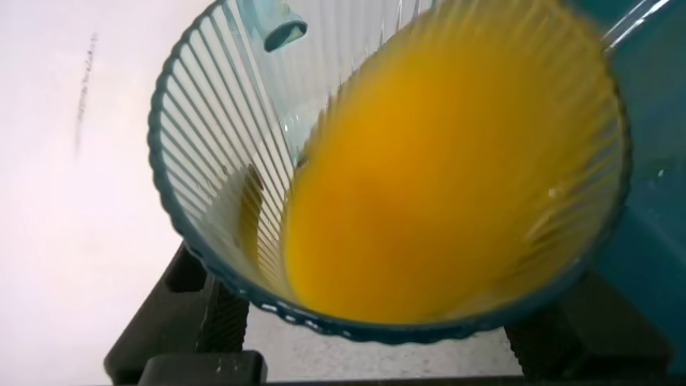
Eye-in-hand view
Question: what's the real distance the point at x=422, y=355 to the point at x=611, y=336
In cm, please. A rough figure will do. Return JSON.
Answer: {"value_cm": 22}

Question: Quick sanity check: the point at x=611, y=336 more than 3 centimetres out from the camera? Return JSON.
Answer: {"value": true}

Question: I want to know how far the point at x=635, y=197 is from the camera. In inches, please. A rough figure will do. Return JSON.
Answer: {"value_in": 7}

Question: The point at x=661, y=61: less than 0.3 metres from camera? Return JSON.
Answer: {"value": true}

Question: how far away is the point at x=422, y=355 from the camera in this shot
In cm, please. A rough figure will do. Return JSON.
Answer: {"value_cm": 27}

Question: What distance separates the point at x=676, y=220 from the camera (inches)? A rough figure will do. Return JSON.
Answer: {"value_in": 6}

